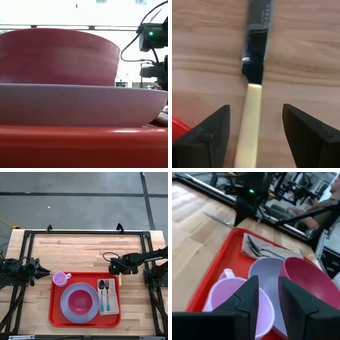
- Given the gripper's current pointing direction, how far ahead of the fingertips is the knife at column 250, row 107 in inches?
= 0.4
